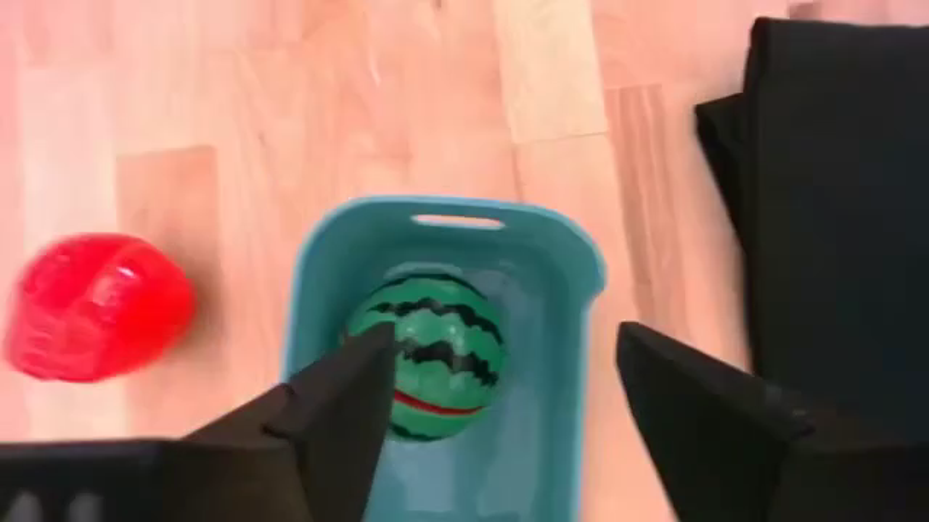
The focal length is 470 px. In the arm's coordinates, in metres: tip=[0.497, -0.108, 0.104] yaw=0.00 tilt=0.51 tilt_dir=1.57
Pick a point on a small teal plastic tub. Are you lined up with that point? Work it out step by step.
Small teal plastic tub: pixel (559, 254)
Where the gripper would land: (498, 345)
Offset right in the picture ≈ 0.023 m
Offset up in the picture ≈ 0.032 m
Picture right, in the arm's axes = (cos(yaw), sin(yaw)) = (cos(0.00), sin(0.00)) = (1.000, 0.000)
Picture up, in the arm's axes = (-sin(yaw), cos(yaw)) = (0.000, 1.000)
Move = offset right × picture right + offset up × picture up = 0.023 × (1.000, 0.000) + 0.032 × (0.000, 1.000) = (0.023, 0.032) m
Target = tip + move = (0.497, -0.108) + (0.023, 0.032) = (0.520, -0.076) m
Length of the move = √(0.023² + 0.032²) = 0.039 m
Lined up (within 0.02 m)? 0.039 ≥ 0.02, so no
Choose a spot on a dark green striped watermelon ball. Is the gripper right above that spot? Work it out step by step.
Dark green striped watermelon ball: pixel (423, 355)
Where the gripper would land: (498, 345)
Offset right in the picture ≈ -0.026 m
Offset up in the picture ≈ -0.004 m
Picture right, in the arm's axes = (cos(yaw), sin(yaw)) = (cos(0.00), sin(0.00)) = (1.000, 0.000)
Picture up, in the arm's axes = (-sin(yaw), cos(yaw)) = (0.000, 1.000)
Move = offset right × picture right + offset up × picture up = -0.026 × (1.000, 0.000) + (-0.004) × (0.000, 1.000) = (-0.026, -0.004) m
Target = tip + move = (0.497, -0.108) + (-0.026, -0.004) = (0.471, -0.112) m
Length of the move = √((-0.026)² + (-0.004)²) = 0.026 m
Lined up (within 0.02 m)? 0.026 ≥ 0.02, so no
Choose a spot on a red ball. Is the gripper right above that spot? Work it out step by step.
Red ball: pixel (96, 303)
Where the gripper would land: (498, 345)
Offset right in the picture ≈ -0.142 m
Offset up in the picture ≈ 0.014 m
Picture right, in the arm's axes = (cos(yaw), sin(yaw)) = (cos(0.00), sin(0.00)) = (1.000, 0.000)
Picture up, in the arm's axes = (-sin(yaw), cos(yaw)) = (0.000, 1.000)
Move = offset right × picture right + offset up × picture up = -0.142 × (1.000, 0.000) + 0.014 × (0.000, 1.000) = (-0.142, 0.014) m
Target = tip + move = (0.497, -0.108) + (-0.142, 0.014) = (0.355, -0.094) m
Length of the move = √((-0.142)² + 0.014²) = 0.143 m
Lined up (within 0.02 m)? 0.143 ≥ 0.02, so no
